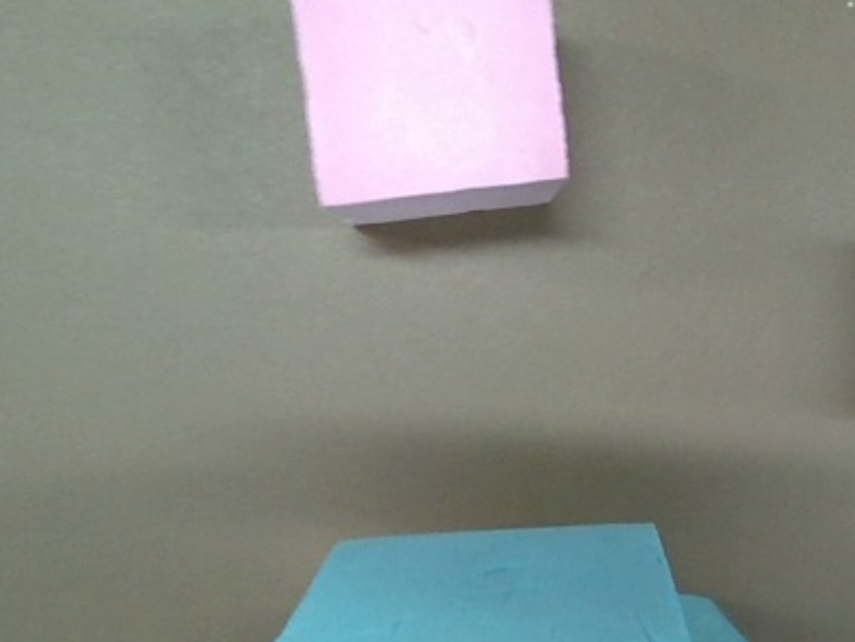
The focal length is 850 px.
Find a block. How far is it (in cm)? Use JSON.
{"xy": [426, 42], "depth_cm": 20.8}
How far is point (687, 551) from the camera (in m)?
0.293
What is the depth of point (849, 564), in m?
0.300
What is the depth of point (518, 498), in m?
0.284
